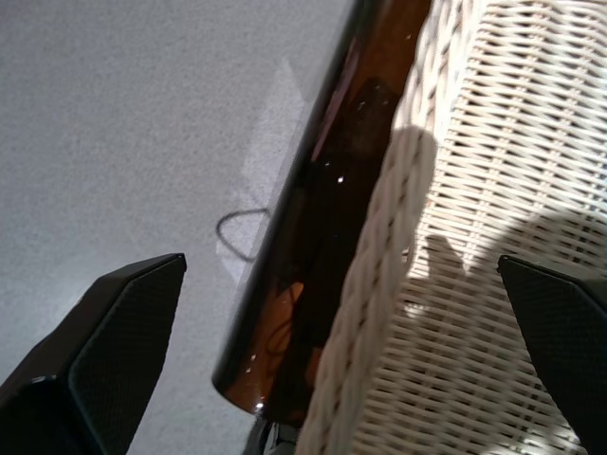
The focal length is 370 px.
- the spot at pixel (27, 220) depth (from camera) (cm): 49.6
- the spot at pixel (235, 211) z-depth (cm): 50.3
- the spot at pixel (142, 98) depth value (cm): 48.9
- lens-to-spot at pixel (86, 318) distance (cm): 7.2
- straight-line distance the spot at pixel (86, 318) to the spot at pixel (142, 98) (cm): 48.8
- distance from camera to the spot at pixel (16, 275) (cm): 49.4
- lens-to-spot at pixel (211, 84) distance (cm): 48.3
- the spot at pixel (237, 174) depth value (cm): 49.9
